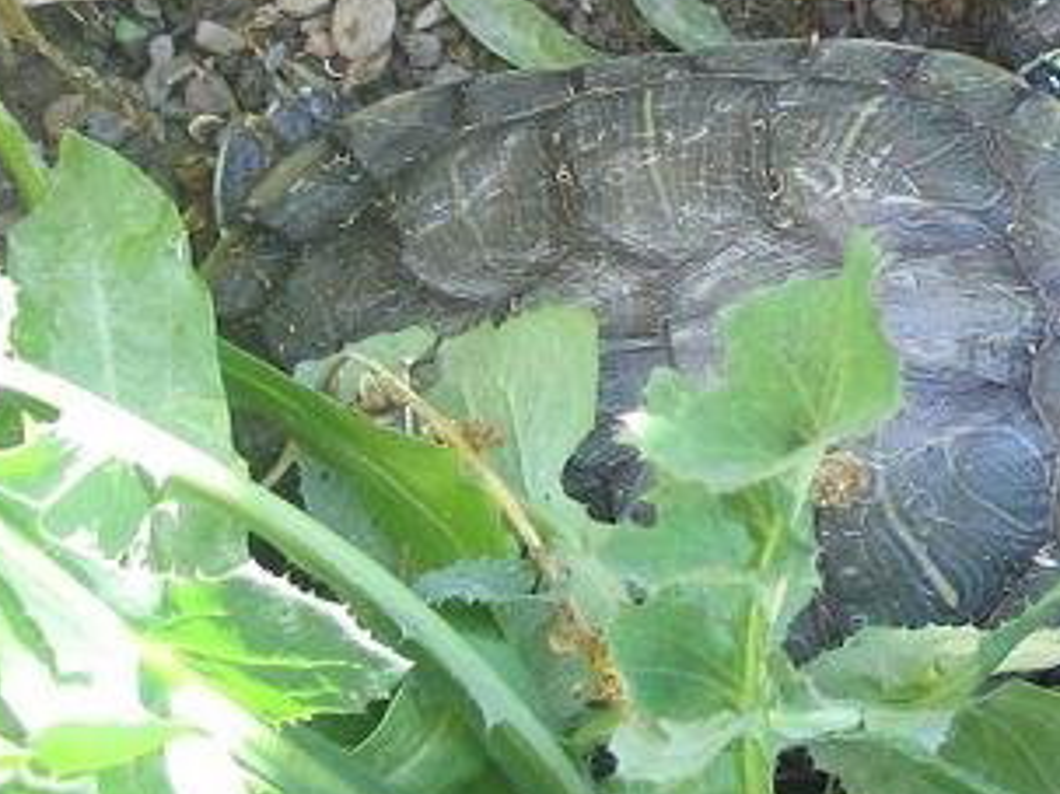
Question: Which lies at a shorter distance from the camera: the turtle shell at (739, 225) or the broad green leaf at (127, 323)?
a: the broad green leaf
b: the turtle shell
Answer: a: the broad green leaf

Question: So which is further, pixel (855, 99) or pixel (984, 764)?
a: pixel (984, 764)
b: pixel (855, 99)
Answer: b: pixel (855, 99)

Question: How far away does pixel (757, 141) sit from the point where this was shot?
a: 164 centimeters
b: 84 centimeters
Answer: b: 84 centimeters

Question: Tell me how far into the scene pixel (152, 306) sits, measured from the camera.
a: 207 centimeters
b: 359 centimeters
c: 120 centimeters
d: 69 centimeters
Answer: d: 69 centimeters

Question: Straight-line distance, the broad green leaf at (127, 323) to the turtle shell at (739, 225)?
a: 30 centimeters
b: 17 centimeters
Answer: b: 17 centimeters

Question: I need the actual distance from pixel (984, 764) to pixel (757, 141), not the on-screen one.
a: 9 centimeters
b: 19 centimeters
Answer: b: 19 centimeters

